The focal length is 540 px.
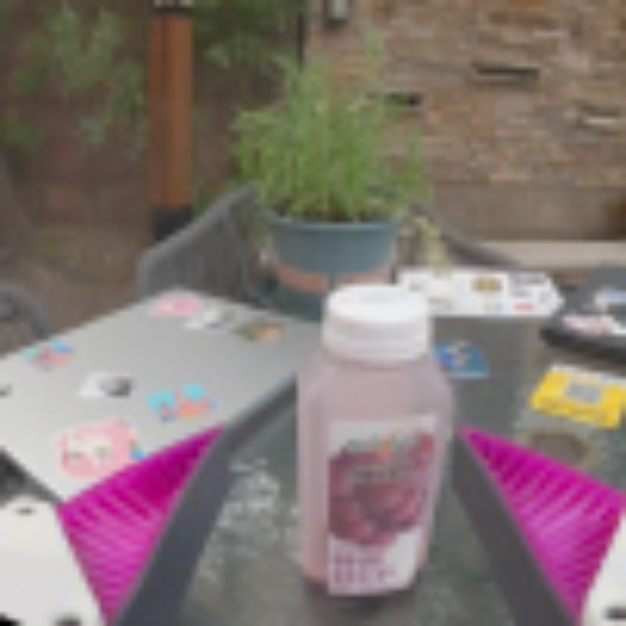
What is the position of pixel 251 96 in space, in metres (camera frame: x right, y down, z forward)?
(-0.340, -1.125, 2.672)

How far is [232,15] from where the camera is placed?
2.452 meters

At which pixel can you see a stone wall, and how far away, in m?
(523, 58), 2.867 m

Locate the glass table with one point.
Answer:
[275,598]

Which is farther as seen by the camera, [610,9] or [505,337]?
[610,9]

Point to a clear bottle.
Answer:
(374,443)

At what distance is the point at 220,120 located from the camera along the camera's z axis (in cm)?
270.2

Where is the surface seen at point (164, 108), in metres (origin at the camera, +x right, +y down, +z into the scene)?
(-0.669, -0.874, 2.197)

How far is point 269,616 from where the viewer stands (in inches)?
9.90

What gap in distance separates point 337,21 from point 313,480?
302.8 centimetres

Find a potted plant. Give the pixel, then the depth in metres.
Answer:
(325,151), 0.530 metres

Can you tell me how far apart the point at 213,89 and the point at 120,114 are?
514 mm

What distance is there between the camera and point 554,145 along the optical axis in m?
3.094

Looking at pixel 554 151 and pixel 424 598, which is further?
pixel 554 151

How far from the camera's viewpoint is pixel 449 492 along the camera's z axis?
34.1 cm

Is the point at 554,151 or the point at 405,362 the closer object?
the point at 405,362

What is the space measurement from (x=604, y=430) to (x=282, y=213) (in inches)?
14.90

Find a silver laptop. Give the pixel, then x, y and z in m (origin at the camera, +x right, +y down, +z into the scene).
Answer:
(102, 393), at (-0.165, 0.068, 0.401)

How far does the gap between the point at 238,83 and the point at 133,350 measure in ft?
8.208

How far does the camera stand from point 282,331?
521mm

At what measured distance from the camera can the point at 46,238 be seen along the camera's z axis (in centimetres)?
292.4

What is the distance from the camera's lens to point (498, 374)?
1.577 feet
